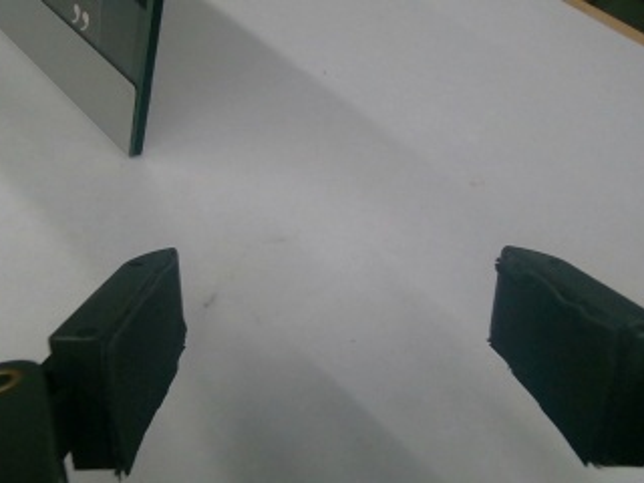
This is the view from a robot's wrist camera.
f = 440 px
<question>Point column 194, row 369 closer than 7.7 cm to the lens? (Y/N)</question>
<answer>N</answer>
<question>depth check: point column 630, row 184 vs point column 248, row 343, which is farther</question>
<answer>point column 630, row 184</answer>
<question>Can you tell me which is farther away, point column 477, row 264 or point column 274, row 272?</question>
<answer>point column 477, row 264</answer>
